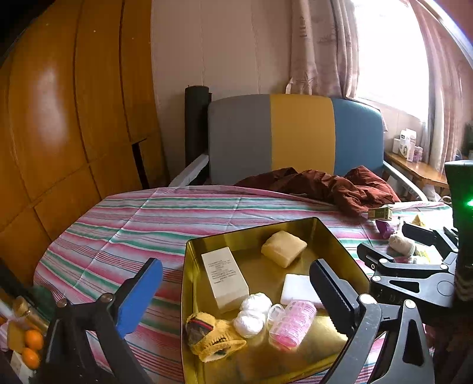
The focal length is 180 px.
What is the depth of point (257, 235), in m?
0.368
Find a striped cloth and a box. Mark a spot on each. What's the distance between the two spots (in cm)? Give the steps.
Striped cloth: pixel (105, 247), depth ≈ 40.2 cm
Box: pixel (229, 286), depth ≈ 24.3 cm
Gap across the image ≈ 35.1 cm
Depth gap = 40.2 - 24.3 = 15.9 cm
Distance = sqrt(gap across the image^2 + depth gap^2) = sqrt(35.1^2 + 15.9^2) = 38.5 cm
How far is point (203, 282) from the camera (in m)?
0.314
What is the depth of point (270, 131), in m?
0.955
